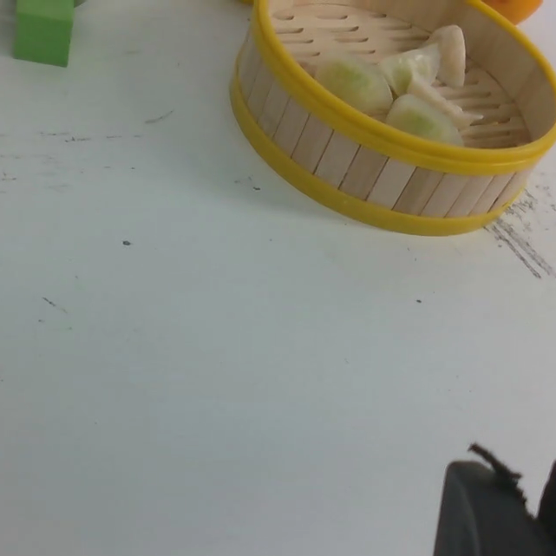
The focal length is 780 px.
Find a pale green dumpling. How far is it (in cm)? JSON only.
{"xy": [349, 76], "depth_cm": 51.3}
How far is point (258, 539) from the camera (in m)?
0.348
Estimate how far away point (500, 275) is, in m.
0.509
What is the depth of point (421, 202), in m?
0.489
